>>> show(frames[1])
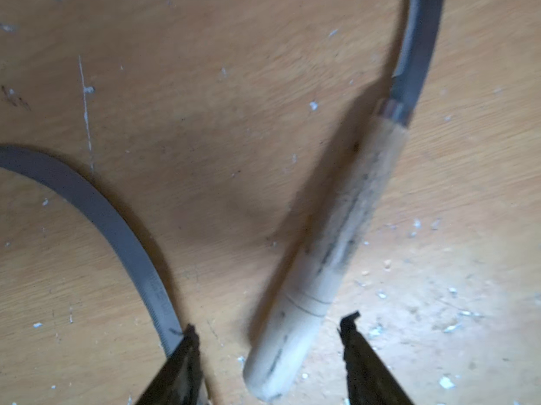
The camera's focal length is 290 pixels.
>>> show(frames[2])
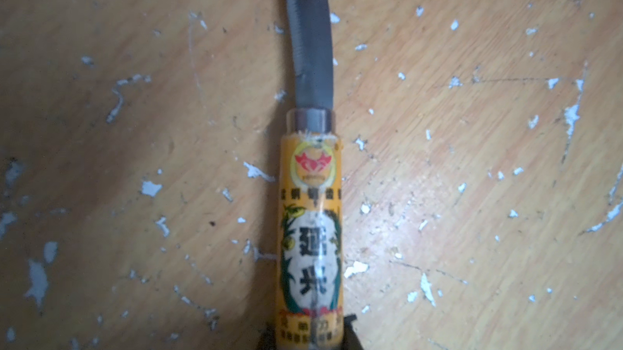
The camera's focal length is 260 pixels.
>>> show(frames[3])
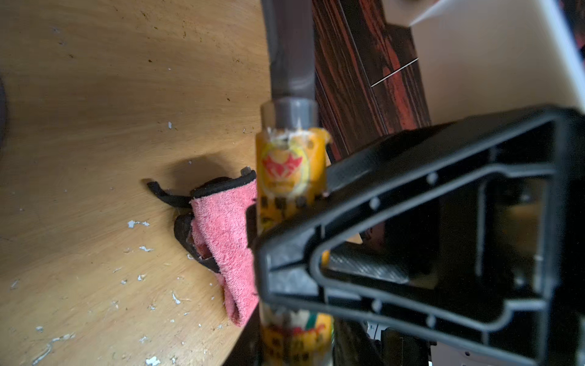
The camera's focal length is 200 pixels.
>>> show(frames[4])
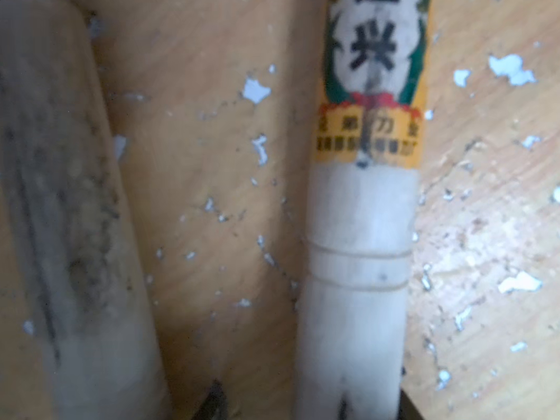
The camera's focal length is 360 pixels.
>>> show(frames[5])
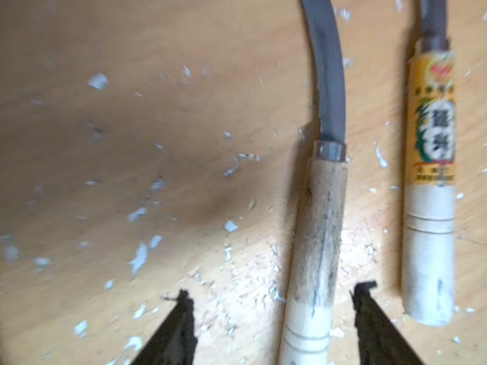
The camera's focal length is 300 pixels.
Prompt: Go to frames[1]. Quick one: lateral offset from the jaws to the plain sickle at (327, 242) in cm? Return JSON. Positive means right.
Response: {"right_cm": 2.6}

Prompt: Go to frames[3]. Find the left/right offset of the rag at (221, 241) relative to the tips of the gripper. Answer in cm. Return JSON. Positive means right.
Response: {"right_cm": -7.6}

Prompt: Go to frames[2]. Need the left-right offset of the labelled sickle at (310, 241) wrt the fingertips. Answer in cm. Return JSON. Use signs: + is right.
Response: {"right_cm": 0.2}

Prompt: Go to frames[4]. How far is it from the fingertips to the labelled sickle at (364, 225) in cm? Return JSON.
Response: {"result_cm": 5.4}

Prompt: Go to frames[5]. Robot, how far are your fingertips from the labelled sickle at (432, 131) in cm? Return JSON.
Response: {"result_cm": 11.0}

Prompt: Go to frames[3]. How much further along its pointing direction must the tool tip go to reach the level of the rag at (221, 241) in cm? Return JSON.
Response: {"result_cm": 9.3}

